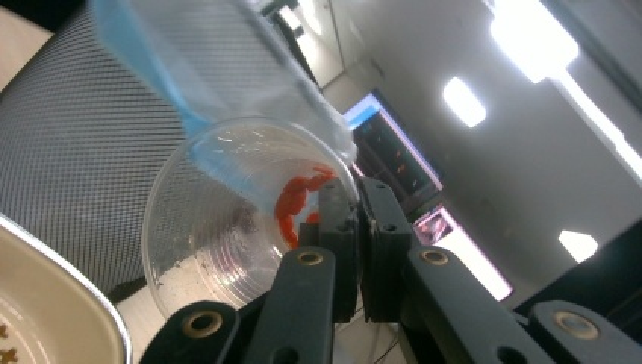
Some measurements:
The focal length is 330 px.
Seen from the camera, the spot at (191, 91) lies at a depth of 0.170 m.
Seen from the camera, the spot at (368, 334) lies at a depth of 1.492 m.
Seen from the camera, the spot at (35, 290) lies at a depth of 0.145 m.
Seen from the camera, the spot at (535, 100) lies at a depth of 2.799 m.
